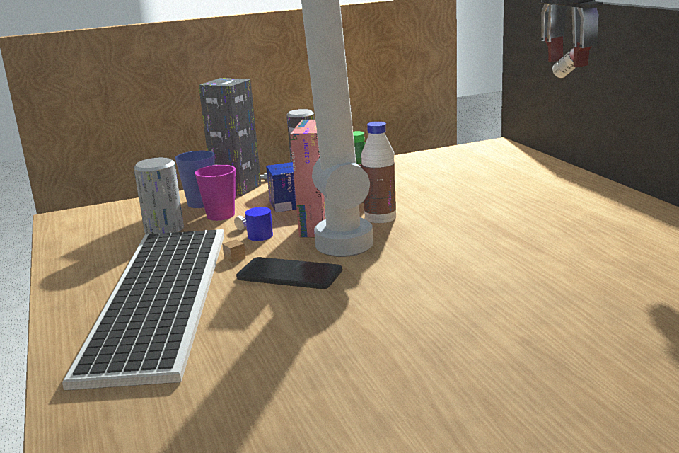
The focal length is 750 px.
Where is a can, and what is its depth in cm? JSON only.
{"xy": [158, 196], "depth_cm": 121.5}
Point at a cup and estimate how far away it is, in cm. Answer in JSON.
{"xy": [189, 175], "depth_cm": 134.4}
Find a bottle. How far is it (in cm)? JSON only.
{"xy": [379, 175], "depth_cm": 121.8}
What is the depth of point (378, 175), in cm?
121.8
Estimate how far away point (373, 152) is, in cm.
120.8
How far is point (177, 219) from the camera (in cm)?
124.8
